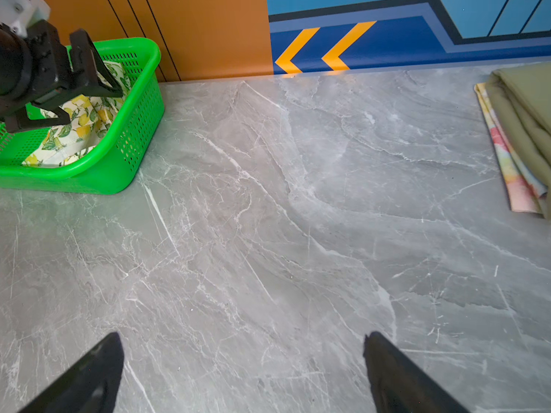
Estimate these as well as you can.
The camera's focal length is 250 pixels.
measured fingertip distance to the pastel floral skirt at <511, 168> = 14.1 inches.
